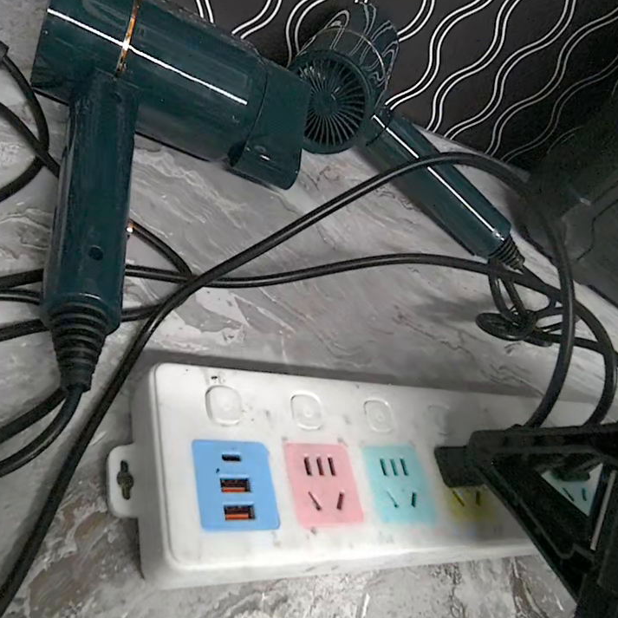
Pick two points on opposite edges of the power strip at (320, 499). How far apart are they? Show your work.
True span ~ 8.1 cm
Opposite edges: (319, 573), (322, 379)
Span in the image = sqrt((322 - 319)**2 + (573 - 379)**2) = 194 px
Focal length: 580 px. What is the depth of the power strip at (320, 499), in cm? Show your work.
Distance from the camera = focal length * true span / span in the image = 580 * 8.1 / 194 = 24.2 cm
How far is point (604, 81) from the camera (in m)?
0.566
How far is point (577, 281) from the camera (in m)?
0.503
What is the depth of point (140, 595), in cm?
21.8
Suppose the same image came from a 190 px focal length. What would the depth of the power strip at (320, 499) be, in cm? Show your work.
Distance from the camera = focal length * true span / span in the image = 190 * 8.1 / 194 = 7.9 cm
